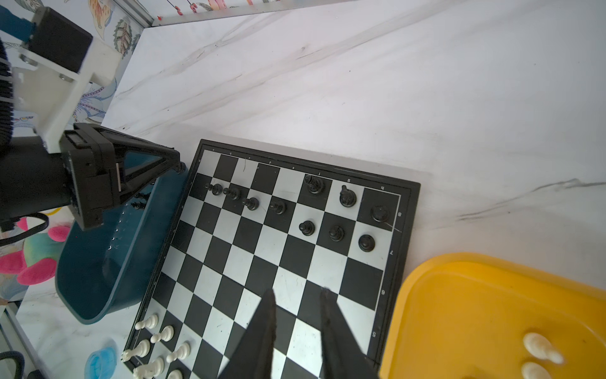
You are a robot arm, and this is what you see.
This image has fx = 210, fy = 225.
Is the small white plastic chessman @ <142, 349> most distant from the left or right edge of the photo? Right.
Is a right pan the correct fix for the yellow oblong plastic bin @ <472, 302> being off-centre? Yes.
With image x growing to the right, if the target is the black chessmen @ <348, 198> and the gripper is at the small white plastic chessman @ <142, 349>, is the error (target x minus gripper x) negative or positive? Positive.
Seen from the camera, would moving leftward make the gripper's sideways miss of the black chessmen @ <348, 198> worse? Yes.
